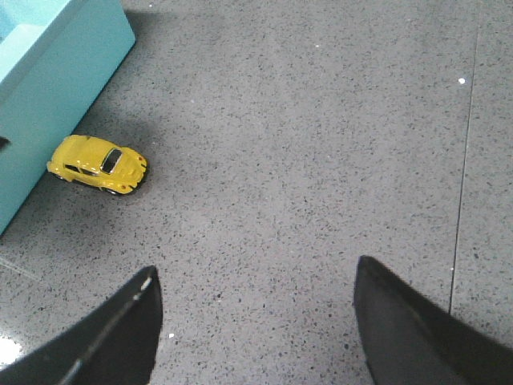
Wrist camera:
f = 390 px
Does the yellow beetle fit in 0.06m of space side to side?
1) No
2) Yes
2) Yes
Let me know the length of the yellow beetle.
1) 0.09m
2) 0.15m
1) 0.09m
